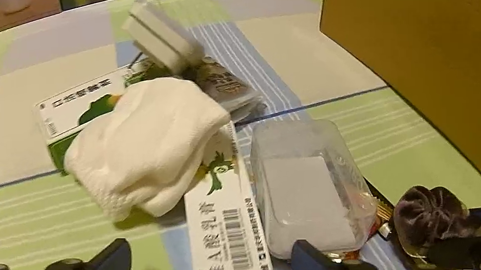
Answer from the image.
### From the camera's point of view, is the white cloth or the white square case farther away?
the white square case

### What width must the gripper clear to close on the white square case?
roughly 3.2 cm

